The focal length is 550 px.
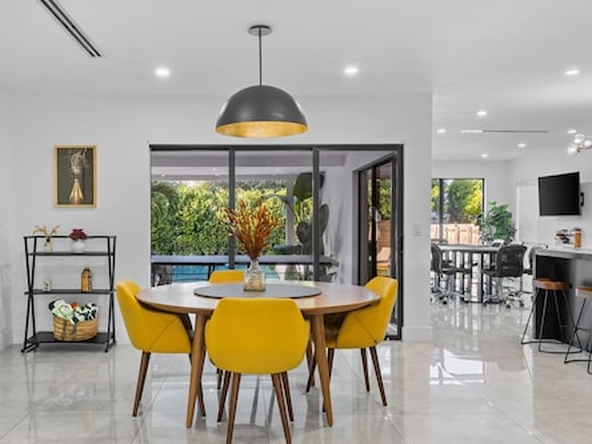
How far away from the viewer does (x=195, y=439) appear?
2988 millimetres

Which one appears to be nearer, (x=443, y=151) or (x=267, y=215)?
(x=267, y=215)

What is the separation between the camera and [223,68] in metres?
4.63

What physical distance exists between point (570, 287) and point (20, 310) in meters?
5.45

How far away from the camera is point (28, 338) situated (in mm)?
5282

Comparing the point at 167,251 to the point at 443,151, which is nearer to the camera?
the point at 167,251

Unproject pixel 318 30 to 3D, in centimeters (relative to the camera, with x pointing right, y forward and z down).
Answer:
(15, 378, -131)

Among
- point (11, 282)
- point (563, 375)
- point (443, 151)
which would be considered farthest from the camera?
point (443, 151)

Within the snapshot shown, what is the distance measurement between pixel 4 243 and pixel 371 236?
3881mm

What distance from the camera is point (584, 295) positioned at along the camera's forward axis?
4.77 meters

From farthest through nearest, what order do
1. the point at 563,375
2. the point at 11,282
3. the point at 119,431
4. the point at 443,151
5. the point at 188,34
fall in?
the point at 443,151 → the point at 11,282 → the point at 563,375 → the point at 188,34 → the point at 119,431

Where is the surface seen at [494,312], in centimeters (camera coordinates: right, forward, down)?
(265, 763, 122)

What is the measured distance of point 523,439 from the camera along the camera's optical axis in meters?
3.11

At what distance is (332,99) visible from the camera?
573cm

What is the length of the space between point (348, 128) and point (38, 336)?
3.71 metres

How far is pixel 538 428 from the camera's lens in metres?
3.29

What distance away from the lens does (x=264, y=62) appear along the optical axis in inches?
176

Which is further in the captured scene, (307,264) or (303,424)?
(307,264)

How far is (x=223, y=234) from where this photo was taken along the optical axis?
5918 mm

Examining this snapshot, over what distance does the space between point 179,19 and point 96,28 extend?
596mm

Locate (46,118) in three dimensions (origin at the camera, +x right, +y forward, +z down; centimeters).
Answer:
(-254, 544, -106)

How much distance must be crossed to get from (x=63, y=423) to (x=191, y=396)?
82cm

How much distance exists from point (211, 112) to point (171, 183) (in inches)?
34.2
